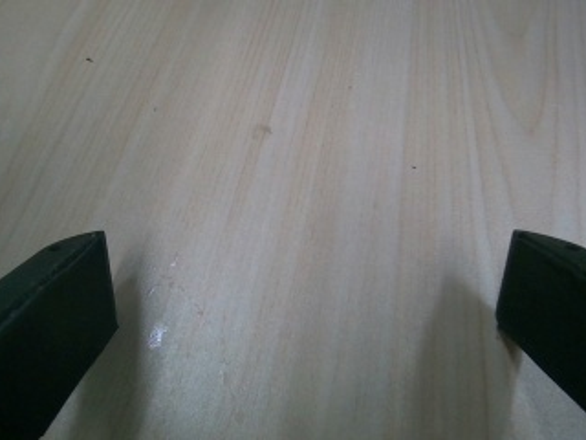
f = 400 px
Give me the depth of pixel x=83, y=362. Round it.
Depth: 3 inches.

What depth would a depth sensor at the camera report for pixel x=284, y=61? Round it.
5 inches.

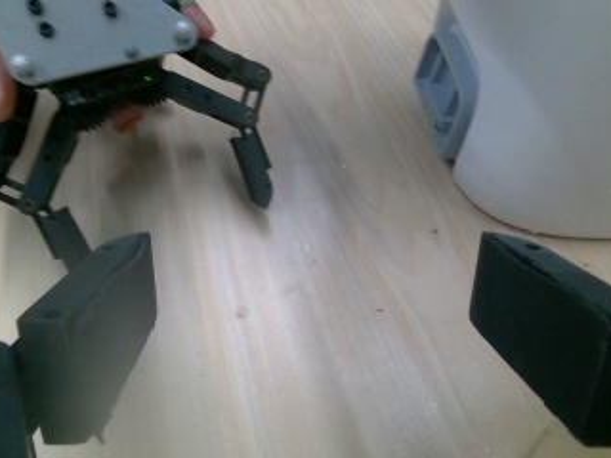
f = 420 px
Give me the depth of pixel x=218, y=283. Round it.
Depth: 8 inches.

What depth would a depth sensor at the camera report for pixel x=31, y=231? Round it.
9 inches.

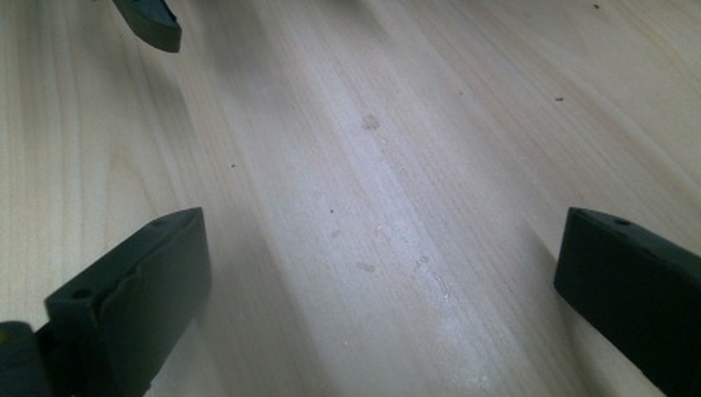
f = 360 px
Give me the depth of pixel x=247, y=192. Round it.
Depth: 4 inches.

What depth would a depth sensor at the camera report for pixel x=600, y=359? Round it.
3 inches.

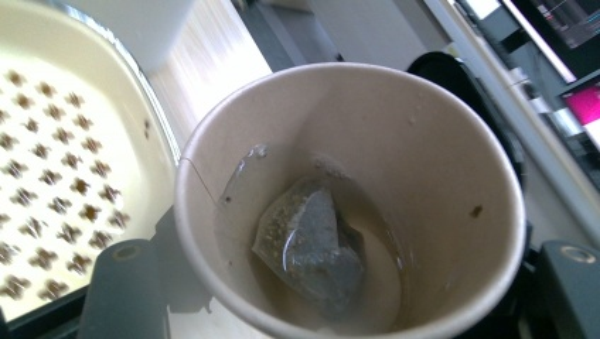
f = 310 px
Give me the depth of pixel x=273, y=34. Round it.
Depth: 67 inches.

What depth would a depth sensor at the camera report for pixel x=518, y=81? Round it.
47 inches.

